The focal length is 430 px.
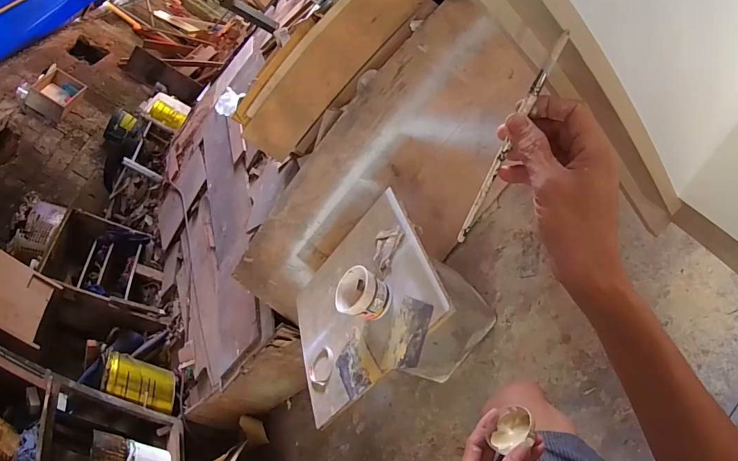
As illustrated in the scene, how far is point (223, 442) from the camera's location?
1.723 metres

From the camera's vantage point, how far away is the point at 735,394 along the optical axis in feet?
1.590

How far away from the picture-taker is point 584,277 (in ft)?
0.793

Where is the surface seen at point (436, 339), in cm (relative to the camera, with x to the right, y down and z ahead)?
(15.1, 24.9, 94.9)

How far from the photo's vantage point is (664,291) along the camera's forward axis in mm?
687

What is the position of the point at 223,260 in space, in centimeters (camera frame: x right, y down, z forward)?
(-65.2, 12.0, 182.1)

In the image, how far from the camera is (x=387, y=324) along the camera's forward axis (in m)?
0.806

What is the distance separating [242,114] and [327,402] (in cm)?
88.4

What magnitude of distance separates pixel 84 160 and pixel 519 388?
4632mm

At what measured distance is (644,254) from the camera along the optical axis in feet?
2.506

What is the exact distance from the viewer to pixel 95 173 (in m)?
3.486

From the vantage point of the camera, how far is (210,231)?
202.3cm

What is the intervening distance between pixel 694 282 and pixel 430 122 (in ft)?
2.625

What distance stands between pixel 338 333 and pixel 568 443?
553 millimetres

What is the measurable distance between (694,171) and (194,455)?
220.6cm

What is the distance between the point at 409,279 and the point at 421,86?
0.604m

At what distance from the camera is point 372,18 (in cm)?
116.3

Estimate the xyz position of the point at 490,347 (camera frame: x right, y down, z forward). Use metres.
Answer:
(0.291, 0.286, 0.982)
